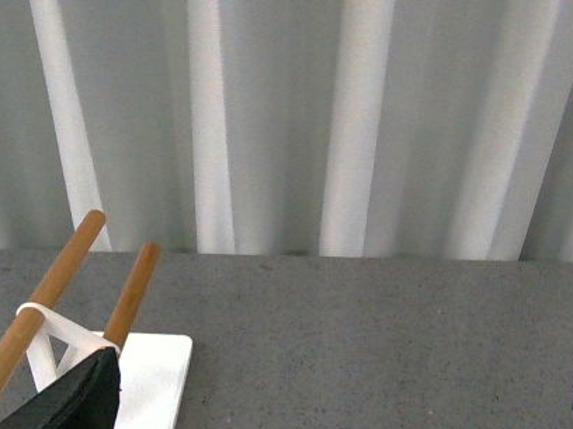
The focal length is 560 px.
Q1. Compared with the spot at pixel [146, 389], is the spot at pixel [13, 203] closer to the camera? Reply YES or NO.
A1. NO

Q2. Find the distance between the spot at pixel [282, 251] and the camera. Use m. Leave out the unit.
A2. 0.690

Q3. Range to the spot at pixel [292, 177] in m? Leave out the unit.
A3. 0.644

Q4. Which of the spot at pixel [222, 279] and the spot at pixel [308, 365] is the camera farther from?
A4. spot at pixel [222, 279]

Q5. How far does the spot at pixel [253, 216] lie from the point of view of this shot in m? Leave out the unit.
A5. 0.640

